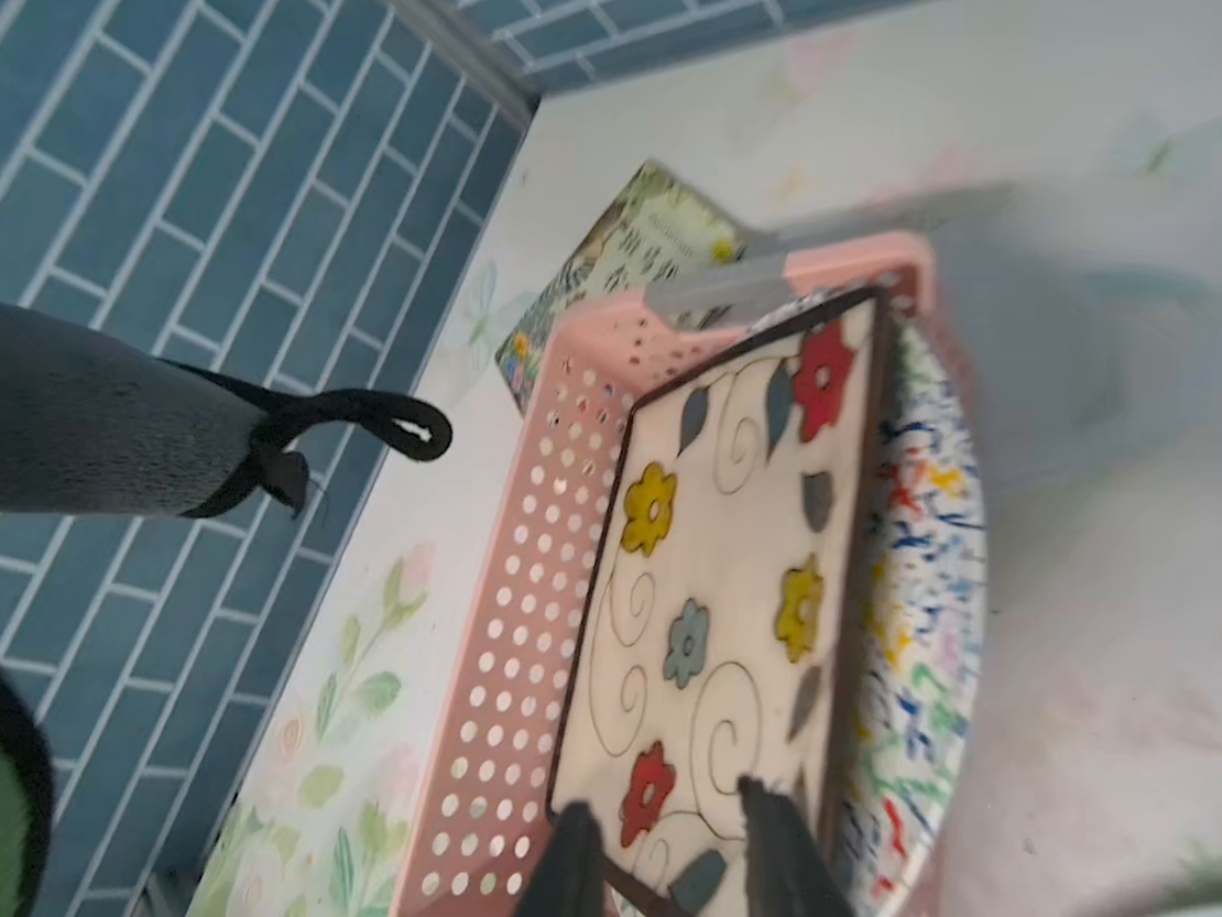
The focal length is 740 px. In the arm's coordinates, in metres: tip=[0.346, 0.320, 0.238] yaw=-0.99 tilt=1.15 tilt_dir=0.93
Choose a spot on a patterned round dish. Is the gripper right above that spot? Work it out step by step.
Patterned round dish: pixel (901, 757)
Spot straight below the gripper: (1075, 879)
Error right in the image ≈ -0.019 m
Error up in the image ≈ 0.026 m
Image right, in the arm's axes = (cos(yaw), sin(yaw)) = (cos(-0.99), sin(-0.99)) = (0.549, -0.836)
Image up, in the arm's axes = (-sin(yaw), cos(yaw)) = (0.836, 0.549)
Move = error right × image right + error up × image up = -0.019 × (0.549, -0.836) + 0.026 × (0.836, 0.549) = (0.011, 0.030) m
Goal = tip + move = (0.346, 0.320) + (0.011, 0.030) = (0.357, 0.350) m
Distance to move = √(0.011² + 0.030²) = 0.032 m
Lined up (within 0.02 m)? 0.032 ≥ 0.02, so no
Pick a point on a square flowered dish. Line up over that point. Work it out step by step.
Square flowered dish: pixel (717, 657)
Spot straight below the gripper: (1075, 879)
Error right in the image ≈ -0.098 m
Error up in the image ≈ 0.069 m
Image right, in the arm's axes = (cos(yaw), sin(yaw)) = (cos(-0.99), sin(-0.99)) = (0.549, -0.836)
Image up, in the arm's axes = (-sin(yaw), cos(yaw)) = (0.836, 0.549)
Move = error right × image right + error up × image up = -0.098 × (0.549, -0.836) + 0.069 × (0.836, 0.549) = (0.004, 0.120) m
Goal = tip + move = (0.346, 0.320) + (0.004, 0.120) = (0.350, 0.440) m
Distance to move = √(0.004² + 0.120²) = 0.120 m
Lined up already (within 0.02 m)? 0.120 ≥ 0.02, so no
